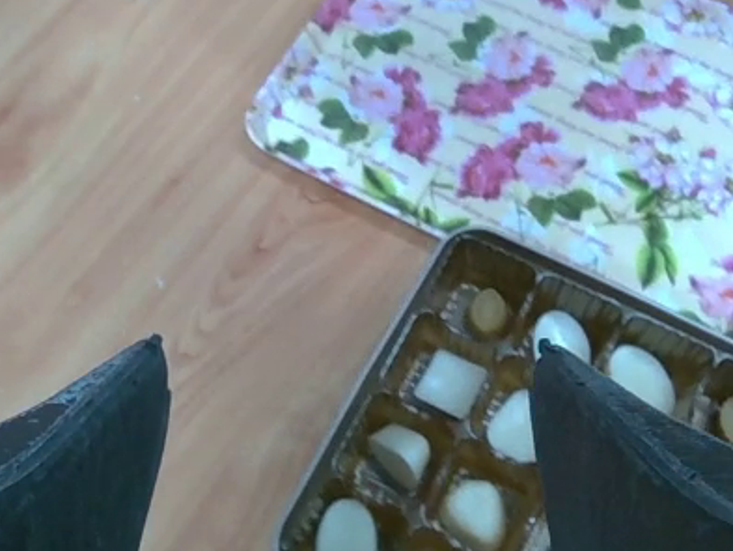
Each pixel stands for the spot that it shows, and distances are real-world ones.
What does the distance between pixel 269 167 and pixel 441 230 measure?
107 mm

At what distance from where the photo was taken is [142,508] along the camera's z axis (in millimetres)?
131

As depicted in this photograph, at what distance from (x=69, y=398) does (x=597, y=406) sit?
2.89 inches

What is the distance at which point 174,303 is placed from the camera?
0.44 metres

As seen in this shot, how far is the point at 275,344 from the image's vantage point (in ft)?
1.40

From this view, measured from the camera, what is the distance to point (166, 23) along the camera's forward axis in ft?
1.68

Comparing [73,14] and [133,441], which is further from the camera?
[73,14]

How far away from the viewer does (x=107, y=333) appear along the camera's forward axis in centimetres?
43.4

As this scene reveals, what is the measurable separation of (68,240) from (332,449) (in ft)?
0.69

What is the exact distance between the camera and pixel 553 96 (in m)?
0.47

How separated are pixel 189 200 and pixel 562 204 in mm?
210

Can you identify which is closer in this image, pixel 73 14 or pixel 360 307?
pixel 360 307

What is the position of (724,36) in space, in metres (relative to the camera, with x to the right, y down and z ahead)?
(0.214, -0.143, 0.480)

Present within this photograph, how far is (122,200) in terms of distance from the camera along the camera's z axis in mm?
464

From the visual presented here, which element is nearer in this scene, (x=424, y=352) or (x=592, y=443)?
(x=592, y=443)

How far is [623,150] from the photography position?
45.4 centimetres

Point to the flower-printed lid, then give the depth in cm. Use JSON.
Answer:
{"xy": [558, 116], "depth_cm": 46.4}

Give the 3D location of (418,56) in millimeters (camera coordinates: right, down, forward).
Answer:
(31, -132, 486)
